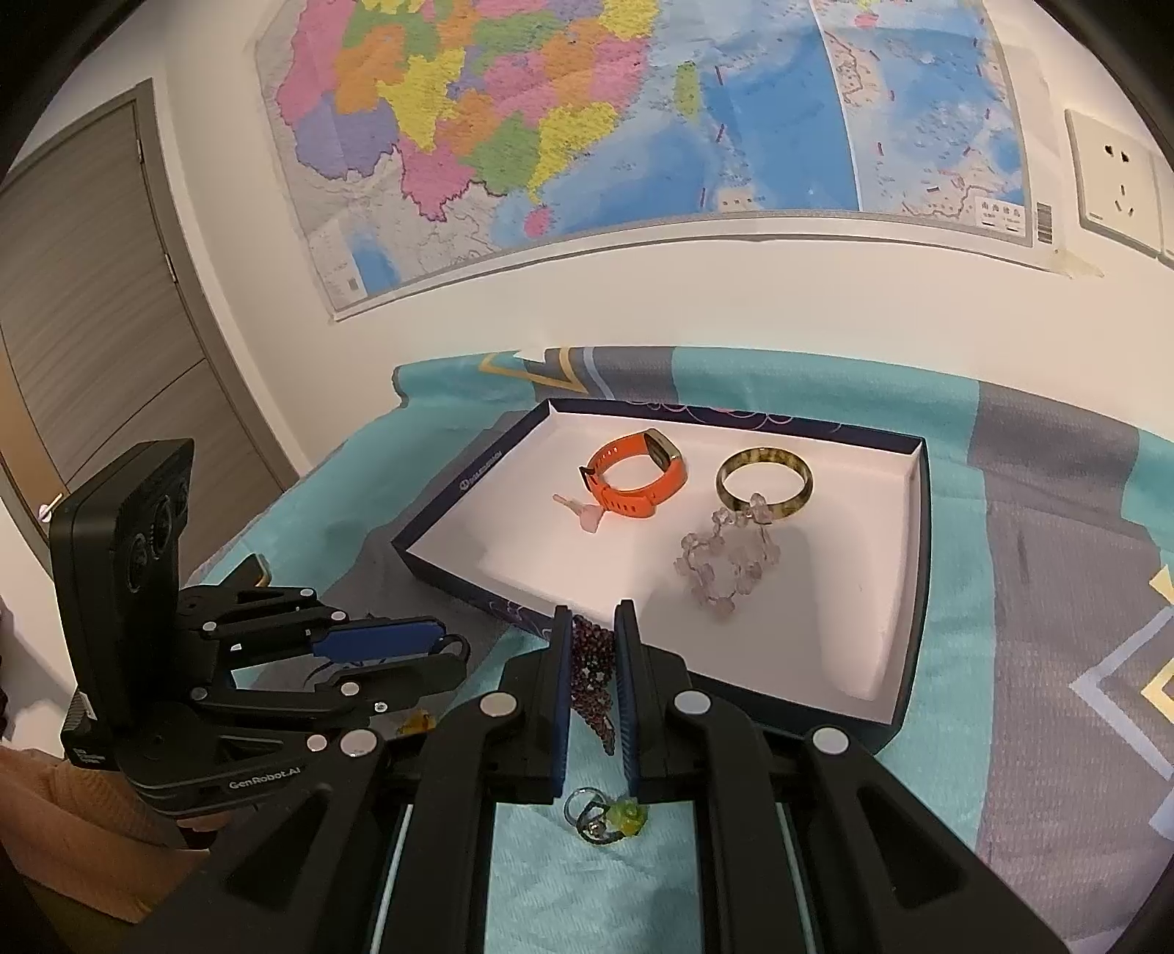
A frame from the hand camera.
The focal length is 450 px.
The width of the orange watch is 6.2 cm.
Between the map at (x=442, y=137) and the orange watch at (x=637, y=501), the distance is 42.4 cm.
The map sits 32.8 cm from the camera.
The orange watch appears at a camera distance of 26.9 cm.
